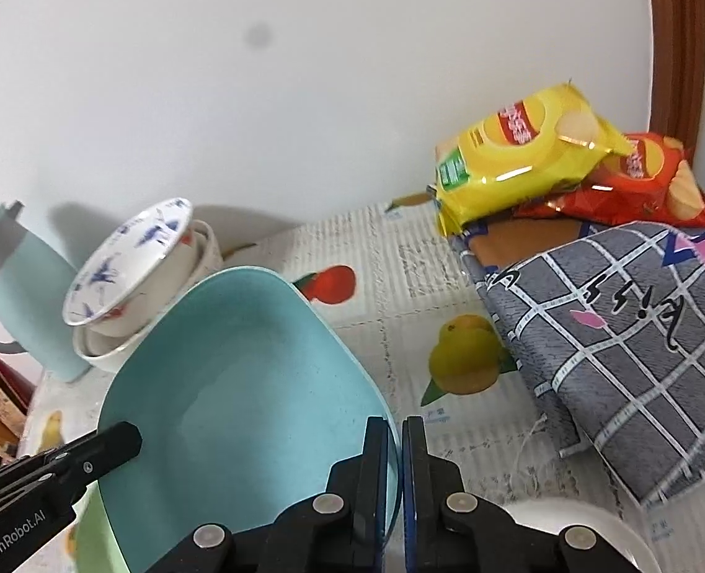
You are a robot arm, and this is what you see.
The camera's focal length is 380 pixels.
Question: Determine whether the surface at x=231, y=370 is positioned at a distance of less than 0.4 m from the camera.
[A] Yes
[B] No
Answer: [A] Yes

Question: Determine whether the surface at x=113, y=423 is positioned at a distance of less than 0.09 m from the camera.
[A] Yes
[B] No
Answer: [B] No

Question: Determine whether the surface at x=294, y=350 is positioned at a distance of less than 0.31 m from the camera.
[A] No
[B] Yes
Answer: [B] Yes

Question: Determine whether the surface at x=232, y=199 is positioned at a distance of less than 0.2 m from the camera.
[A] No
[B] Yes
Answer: [A] No

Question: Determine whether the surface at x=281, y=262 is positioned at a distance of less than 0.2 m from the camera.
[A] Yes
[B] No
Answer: [B] No

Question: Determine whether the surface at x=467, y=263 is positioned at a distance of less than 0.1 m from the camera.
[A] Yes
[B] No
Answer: [B] No

